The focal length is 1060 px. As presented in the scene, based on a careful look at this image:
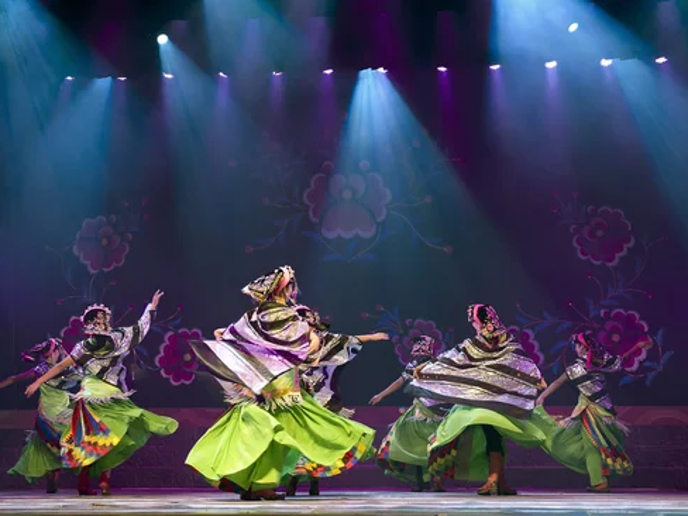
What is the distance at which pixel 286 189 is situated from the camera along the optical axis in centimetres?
1088

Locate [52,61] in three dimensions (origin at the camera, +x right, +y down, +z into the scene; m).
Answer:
(-2.92, -1.97, 10.54)

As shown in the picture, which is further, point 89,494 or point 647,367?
point 647,367

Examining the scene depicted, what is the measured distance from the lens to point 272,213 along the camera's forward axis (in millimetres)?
10851

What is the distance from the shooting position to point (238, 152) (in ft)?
35.9

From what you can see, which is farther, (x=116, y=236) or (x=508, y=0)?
(x=116, y=236)

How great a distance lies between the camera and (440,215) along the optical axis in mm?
10725

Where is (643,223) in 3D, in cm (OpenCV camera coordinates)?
(297, -34, 1053)

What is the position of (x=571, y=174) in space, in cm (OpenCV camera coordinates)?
(228, -84, 1062)

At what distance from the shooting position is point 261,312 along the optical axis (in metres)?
7.21

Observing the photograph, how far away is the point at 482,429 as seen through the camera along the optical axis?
27.1 feet

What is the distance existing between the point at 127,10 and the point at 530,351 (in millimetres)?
4991

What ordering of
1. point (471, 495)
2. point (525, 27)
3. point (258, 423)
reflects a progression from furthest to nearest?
point (525, 27), point (471, 495), point (258, 423)

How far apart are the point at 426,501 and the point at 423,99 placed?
16.7 ft

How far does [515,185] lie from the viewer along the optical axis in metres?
10.7

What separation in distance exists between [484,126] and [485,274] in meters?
1.51

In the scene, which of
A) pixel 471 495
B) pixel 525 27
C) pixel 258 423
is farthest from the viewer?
pixel 525 27

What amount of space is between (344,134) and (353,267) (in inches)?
54.1

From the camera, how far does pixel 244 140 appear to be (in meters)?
11.0

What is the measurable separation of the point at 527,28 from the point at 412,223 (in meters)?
2.23

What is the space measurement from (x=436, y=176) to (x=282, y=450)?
183 inches

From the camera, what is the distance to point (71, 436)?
8331 millimetres

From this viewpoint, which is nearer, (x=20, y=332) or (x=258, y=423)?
(x=258, y=423)
